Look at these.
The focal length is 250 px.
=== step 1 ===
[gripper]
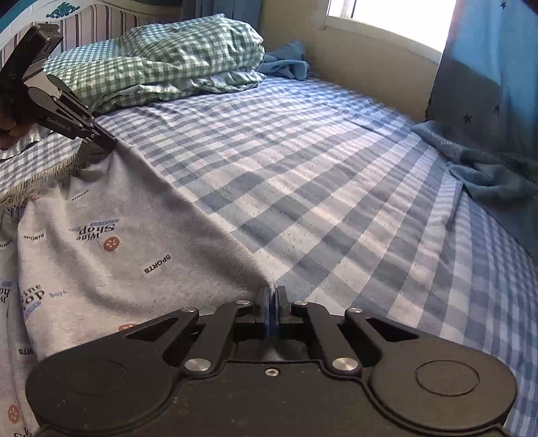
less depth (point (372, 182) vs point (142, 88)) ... point (372, 182)
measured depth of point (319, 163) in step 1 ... 13.8 in
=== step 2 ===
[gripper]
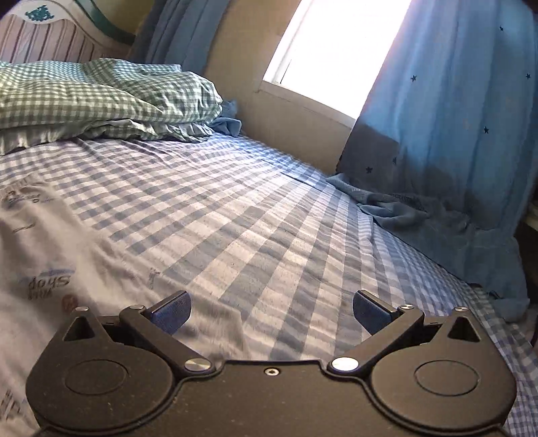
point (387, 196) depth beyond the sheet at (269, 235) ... 17.3 in
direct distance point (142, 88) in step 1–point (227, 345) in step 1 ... 21.8 in
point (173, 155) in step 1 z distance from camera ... 12.5 in
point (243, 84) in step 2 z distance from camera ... 41.1 in
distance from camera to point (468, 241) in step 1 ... 11.2 in
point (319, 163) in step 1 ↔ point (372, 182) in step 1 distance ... 3.2 in
